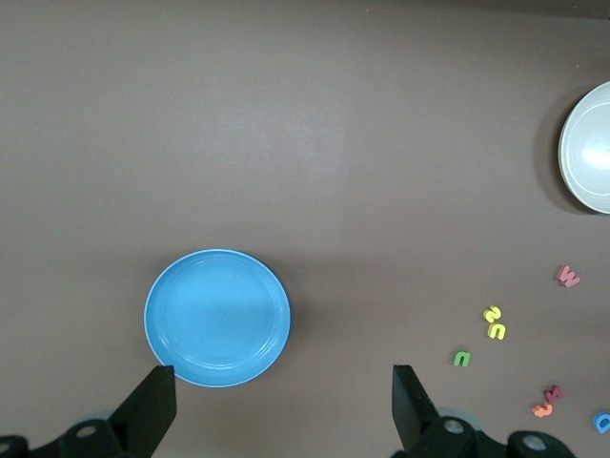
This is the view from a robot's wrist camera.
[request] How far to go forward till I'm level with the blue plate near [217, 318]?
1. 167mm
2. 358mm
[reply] 2. 358mm
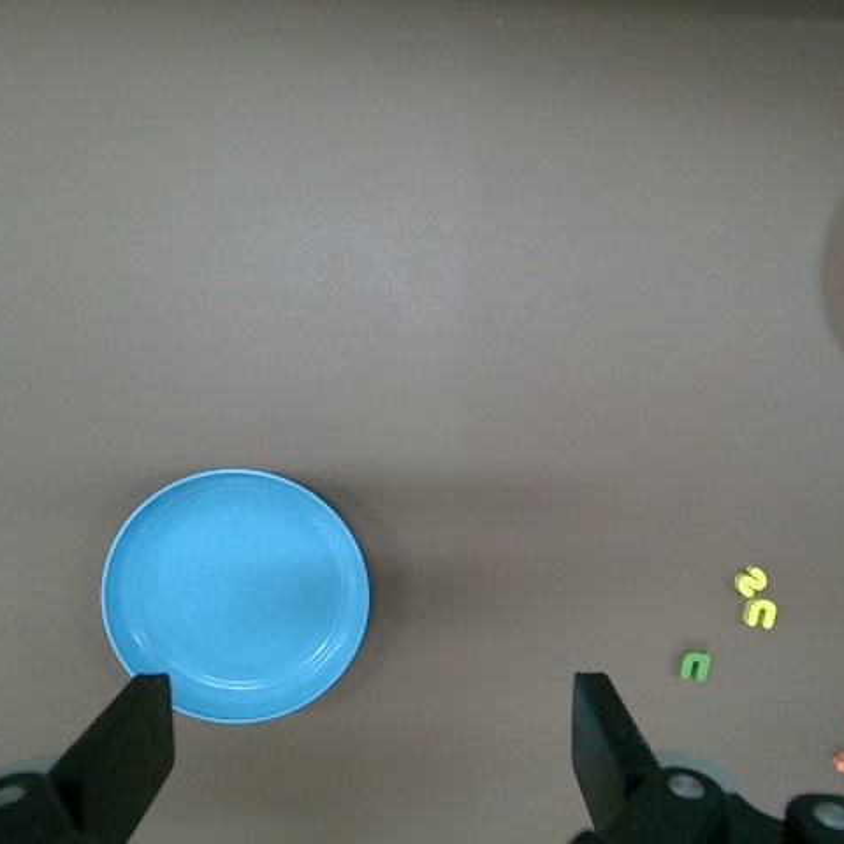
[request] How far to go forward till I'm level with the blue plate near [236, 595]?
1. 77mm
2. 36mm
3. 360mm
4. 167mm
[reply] 3. 360mm
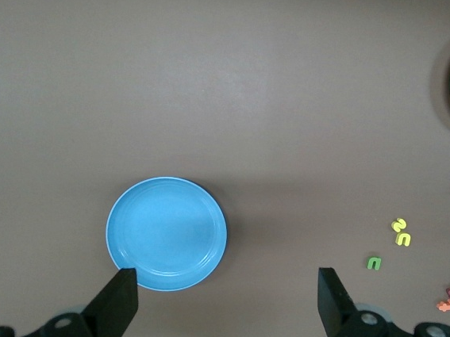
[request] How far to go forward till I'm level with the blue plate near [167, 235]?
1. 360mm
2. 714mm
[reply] 1. 360mm
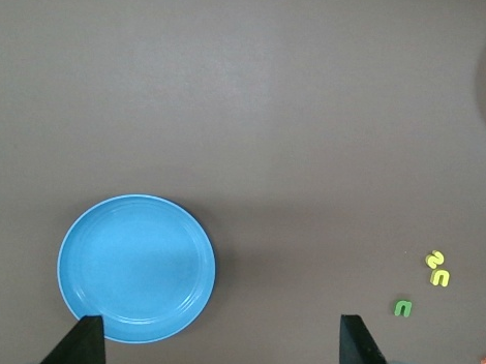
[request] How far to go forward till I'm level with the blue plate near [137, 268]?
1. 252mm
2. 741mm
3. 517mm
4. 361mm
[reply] 4. 361mm
